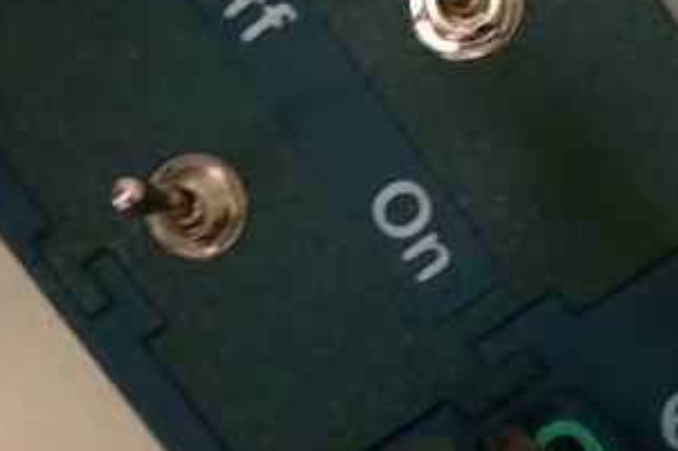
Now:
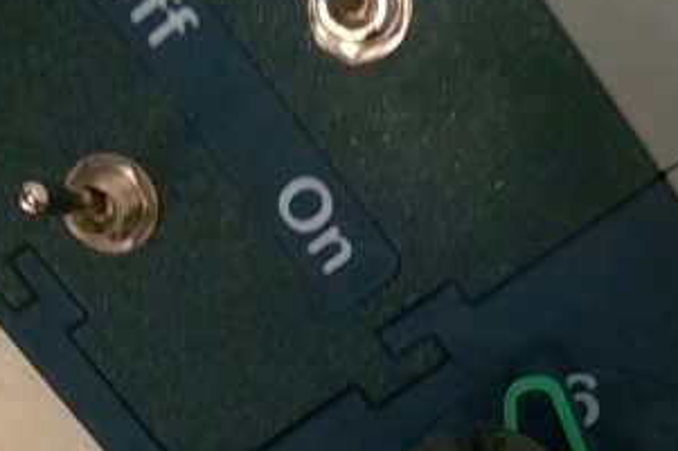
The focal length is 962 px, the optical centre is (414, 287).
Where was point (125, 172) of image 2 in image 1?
[214, 173]
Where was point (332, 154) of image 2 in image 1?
[431, 157]
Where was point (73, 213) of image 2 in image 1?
[158, 215]
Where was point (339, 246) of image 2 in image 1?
[436, 254]
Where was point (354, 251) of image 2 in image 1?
[453, 258]
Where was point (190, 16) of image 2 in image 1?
[287, 12]
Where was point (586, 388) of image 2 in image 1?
out of view
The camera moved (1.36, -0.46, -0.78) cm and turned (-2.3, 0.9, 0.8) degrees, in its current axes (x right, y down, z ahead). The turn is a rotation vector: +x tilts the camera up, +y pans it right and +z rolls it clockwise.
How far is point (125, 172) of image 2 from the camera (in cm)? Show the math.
In image 1: (214, 173)
Lens distortion: small
Without the rotation = (214, 173) rotated by (2.3, -0.9, -0.8) degrees = (195, 136)
Parallax in x = 195 - 125 = 70 px
Pixels from centre = 195 - 414 = -219 px
Depth = (focal length × move right - pixels from centre × move ahead) / parallax = (962 × 1.36 - (-219) × (-0.78)) / 70 = (1308.32 - 170.82) / 70 = 1137.5 / 70 = 16.2 cm
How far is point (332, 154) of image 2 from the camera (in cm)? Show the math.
In image 1: (431, 157)
Lens distortion: small
Without the rotation = (431, 157) rotated by (2.3, -0.9, -0.8) degrees = (414, 117)
Parallax in x = 414 - 332 = 82 px
Pixels from centre = 414 - 414 = 0 px
Depth = (focal length × move right - pixels from centre × move ahead) / parallax = (962 × 1.36 - 0 × (-0.78)) / 82 = (1308.32 - 0) / 82 = 1308.32 / 82 = 16.0 cm
